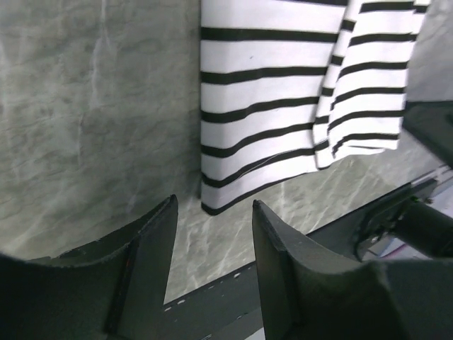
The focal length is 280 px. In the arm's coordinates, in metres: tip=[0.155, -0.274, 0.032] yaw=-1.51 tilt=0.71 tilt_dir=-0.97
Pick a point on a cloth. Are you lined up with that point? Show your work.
Cloth: pixel (304, 78)
Going straight down, the gripper lands at: (205, 196)
Offset right in the image: about 0.074 m
Offset up in the image: about 0.055 m
Image right, in the arm's axes = (cos(yaw), sin(yaw)) = (cos(-1.51), sin(-1.51)) = (0.061, -0.998)
Image up, in the arm's axes = (-sin(yaw), cos(yaw)) = (0.998, 0.061)
Move = offset right * image right + offset up * image up = 0.074 * (0.061, -0.998) + 0.055 * (0.998, 0.061) = (0.059, -0.070) m
New position = tip + move = (0.155, -0.274) + (0.059, -0.070) = (0.214, -0.344) m
Length of the move = sqrt(0.059^2 + (-0.070)^2) = 0.092 m
Lined up (within 0.02 m)? 0.092 >= 0.02, so no
